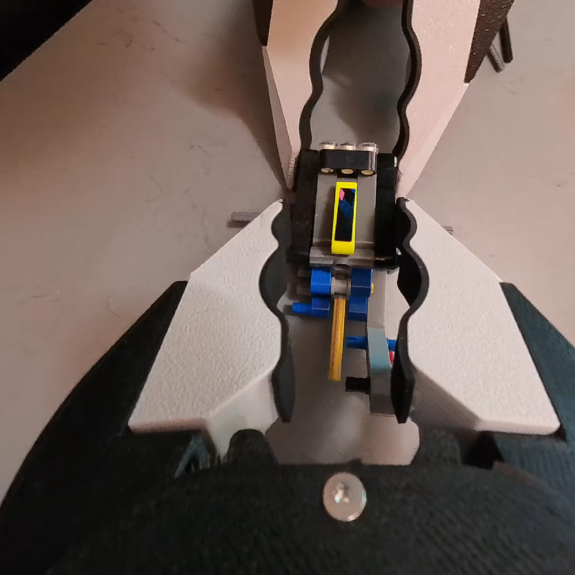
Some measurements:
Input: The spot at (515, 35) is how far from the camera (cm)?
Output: Around 18.5cm
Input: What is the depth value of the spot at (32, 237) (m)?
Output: Around 0.188m
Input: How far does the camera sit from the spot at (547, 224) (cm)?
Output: Around 17.3cm
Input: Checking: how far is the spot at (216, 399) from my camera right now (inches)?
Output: Around 2.8in
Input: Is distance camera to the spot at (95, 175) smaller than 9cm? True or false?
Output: False
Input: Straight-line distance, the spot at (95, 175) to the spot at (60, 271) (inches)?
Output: Around 1.9in
